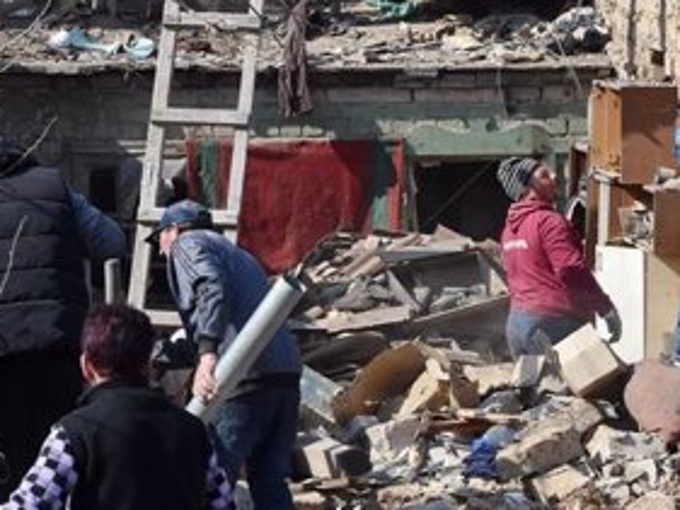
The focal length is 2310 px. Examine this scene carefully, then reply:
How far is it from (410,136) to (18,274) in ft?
37.0

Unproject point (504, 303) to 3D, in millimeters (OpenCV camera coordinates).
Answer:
(1054, 310, 14812)

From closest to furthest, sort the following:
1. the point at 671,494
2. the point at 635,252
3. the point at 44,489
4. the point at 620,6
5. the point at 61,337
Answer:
the point at 44,489 < the point at 61,337 < the point at 671,494 < the point at 635,252 < the point at 620,6

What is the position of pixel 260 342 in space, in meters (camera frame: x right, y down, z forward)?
(-0.28, 0.30, 8.10)

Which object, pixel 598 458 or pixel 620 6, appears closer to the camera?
pixel 598 458

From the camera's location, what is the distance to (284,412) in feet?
29.9

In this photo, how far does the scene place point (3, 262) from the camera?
852 centimetres

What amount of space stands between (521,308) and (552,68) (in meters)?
6.74

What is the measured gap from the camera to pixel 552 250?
41.0 feet

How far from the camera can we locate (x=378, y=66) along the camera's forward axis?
19320 millimetres

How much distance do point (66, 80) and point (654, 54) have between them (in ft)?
17.9

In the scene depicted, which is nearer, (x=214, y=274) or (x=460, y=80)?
(x=214, y=274)

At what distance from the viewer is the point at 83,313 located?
8658mm

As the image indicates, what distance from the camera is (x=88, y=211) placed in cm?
885

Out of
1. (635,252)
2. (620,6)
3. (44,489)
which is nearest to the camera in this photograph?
(44,489)

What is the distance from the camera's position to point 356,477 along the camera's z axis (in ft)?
36.2

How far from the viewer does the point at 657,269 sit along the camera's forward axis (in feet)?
40.2

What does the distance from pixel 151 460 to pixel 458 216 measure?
14.5 m

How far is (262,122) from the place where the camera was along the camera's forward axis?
19.7m

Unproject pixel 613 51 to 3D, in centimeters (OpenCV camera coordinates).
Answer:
(221, -164, 1860)

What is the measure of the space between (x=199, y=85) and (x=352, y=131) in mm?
1409

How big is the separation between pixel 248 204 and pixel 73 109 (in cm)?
169
